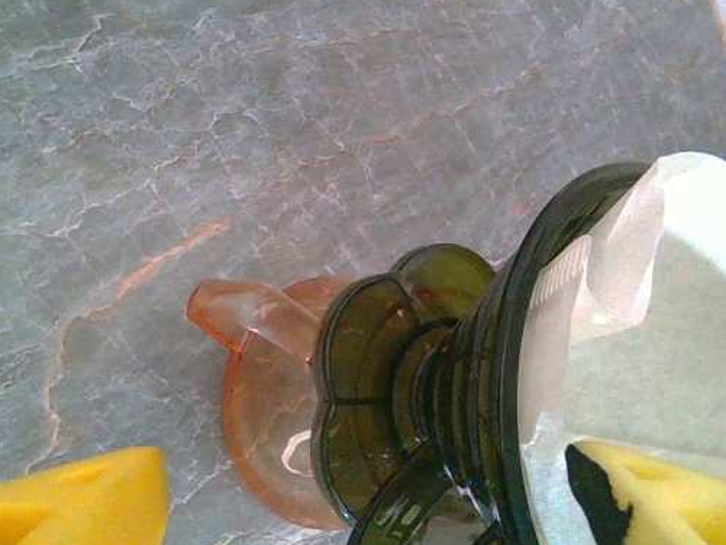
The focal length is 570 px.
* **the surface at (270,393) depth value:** 238 mm
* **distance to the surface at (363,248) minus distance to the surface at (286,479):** 44 mm
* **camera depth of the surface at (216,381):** 232 mm
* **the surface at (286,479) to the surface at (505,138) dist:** 235 mm
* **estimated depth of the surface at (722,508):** 71 mm
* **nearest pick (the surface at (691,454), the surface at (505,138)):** the surface at (691,454)
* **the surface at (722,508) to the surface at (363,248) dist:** 218 mm
